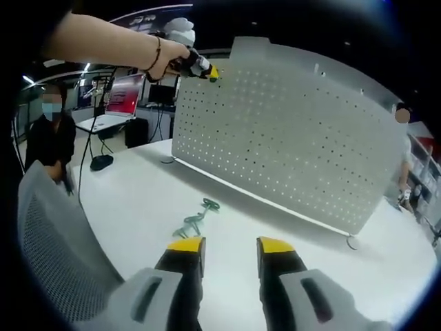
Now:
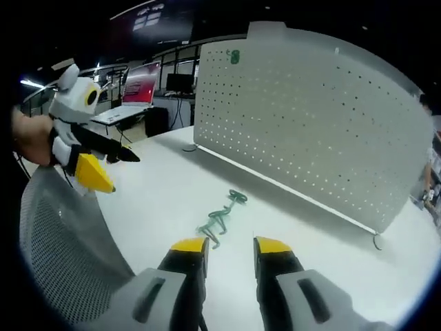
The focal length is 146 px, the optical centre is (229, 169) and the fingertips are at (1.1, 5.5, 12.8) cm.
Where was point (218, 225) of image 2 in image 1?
[193, 229]
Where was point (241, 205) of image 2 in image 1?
[214, 212]
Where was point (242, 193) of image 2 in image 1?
[215, 201]
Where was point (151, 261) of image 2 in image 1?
[135, 265]
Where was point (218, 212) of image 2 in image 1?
[192, 218]
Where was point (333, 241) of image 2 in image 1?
[305, 244]
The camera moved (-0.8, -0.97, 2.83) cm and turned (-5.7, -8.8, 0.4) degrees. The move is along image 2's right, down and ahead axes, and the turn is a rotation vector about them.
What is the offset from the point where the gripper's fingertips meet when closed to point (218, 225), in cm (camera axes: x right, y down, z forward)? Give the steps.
Same point in image 1: (193, 229)
Lens distortion: too large to triangulate
Depth ~ 25.6 cm
Right of the camera ~ -1.9 cm
Down from the camera ~ 10.4 cm
Offset = (right, down, depth) - fingertips = (-1.9, 10.4, 25.6) - (1.1, 5.5, 12.8) = (-3.0, 4.9, 12.8) cm
Between the fingers? no
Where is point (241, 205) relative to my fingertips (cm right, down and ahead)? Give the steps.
Same point in image 1: (214, 212)
Lens distortion: small
Corrected for the turn = (214, 212) rotated by (5.7, 8.8, -0.4) degrees = (237, 196)
Shift in y = 196 - 205 = -9 px, too small to triangulate
Depth ~ 30.8 cm
Right of the camera ~ 2.7 cm
Down from the camera ~ 7.8 cm
Offset = (right, down, depth) - fingertips = (2.7, 7.8, 30.8) - (1.1, 5.5, 12.8) = (1.6, 2.3, 18.0) cm
Between the fingers? no
